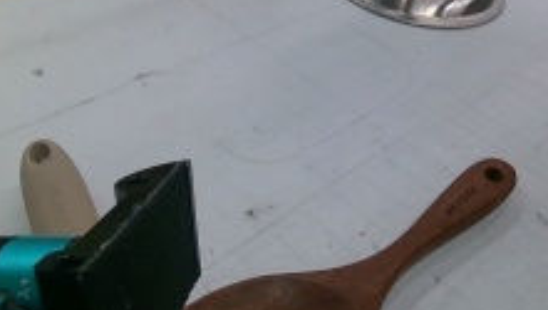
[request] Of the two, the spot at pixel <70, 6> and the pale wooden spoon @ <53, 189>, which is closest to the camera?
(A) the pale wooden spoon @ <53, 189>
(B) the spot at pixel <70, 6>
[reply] A
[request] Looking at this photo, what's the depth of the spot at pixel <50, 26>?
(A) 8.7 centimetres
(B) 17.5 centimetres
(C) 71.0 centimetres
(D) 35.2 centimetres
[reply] D
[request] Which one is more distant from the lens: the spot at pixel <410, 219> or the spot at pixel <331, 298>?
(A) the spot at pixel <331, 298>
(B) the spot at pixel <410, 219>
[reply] B
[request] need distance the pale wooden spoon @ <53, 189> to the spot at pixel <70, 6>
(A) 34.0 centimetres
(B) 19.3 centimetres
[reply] B
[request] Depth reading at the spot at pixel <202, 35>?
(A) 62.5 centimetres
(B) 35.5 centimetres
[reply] B
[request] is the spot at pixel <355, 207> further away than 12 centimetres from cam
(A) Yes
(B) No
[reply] A
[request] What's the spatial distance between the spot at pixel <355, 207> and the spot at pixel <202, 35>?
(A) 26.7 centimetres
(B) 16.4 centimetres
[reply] B
